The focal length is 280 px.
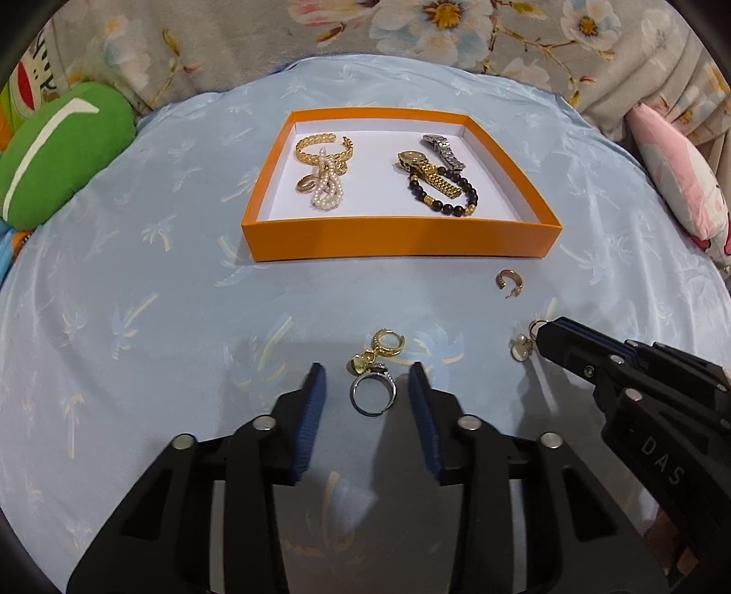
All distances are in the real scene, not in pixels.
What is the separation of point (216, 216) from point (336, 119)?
175 mm

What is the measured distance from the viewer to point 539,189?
9.29 inches

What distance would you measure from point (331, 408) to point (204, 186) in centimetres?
23.0

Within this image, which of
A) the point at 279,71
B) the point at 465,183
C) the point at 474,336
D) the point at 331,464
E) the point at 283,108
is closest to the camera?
the point at 331,464

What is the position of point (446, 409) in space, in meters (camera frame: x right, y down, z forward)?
(0.027, 0.037, 0.086)

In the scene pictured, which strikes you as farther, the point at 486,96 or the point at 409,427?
the point at 486,96

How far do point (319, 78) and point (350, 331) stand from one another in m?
0.413

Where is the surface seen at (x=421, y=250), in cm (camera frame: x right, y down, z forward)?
(3.4, -2.8, 16.7)

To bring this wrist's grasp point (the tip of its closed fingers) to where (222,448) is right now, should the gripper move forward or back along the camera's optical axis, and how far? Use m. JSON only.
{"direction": "back", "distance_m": 0.061}

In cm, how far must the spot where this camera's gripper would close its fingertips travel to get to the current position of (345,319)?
3.0

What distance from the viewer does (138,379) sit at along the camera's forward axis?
116 mm

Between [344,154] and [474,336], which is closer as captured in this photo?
[474,336]

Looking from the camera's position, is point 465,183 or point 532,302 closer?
point 532,302

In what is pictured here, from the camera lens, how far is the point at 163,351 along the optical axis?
12.8cm

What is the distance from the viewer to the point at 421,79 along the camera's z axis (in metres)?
0.334

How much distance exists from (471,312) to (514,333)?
0.093ft

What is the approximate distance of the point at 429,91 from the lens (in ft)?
1.080

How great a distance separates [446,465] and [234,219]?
0.205 metres

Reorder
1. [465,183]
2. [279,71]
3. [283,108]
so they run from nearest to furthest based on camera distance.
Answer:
[465,183], [283,108], [279,71]

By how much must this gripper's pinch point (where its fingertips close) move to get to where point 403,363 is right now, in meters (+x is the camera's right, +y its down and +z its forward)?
(0.019, -0.003, 0.002)

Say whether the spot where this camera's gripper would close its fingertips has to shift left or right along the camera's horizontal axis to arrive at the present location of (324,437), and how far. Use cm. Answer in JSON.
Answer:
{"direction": "left", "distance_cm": 1.8}

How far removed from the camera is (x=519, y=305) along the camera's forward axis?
154 millimetres

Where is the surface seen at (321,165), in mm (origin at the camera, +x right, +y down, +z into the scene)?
(-35, -106, 207)

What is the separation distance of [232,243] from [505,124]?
388 mm

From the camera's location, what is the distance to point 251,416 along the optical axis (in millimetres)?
114

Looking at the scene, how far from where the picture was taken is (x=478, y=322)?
14.7 centimetres

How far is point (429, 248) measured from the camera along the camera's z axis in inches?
6.54
